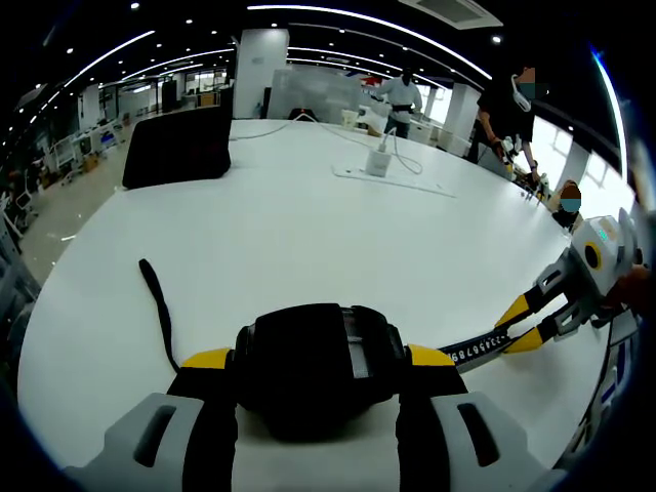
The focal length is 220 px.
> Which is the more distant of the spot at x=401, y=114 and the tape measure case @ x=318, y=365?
The spot at x=401, y=114.
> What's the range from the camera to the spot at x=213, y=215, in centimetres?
About 26.1 centimetres from the camera.
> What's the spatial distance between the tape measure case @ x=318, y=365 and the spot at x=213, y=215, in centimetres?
The distance is about 25.5 centimetres.
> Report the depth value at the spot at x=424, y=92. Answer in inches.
Roughly 184.6 inches from the viewpoint.
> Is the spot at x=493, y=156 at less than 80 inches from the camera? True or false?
True.
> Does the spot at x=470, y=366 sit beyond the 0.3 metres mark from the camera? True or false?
False.
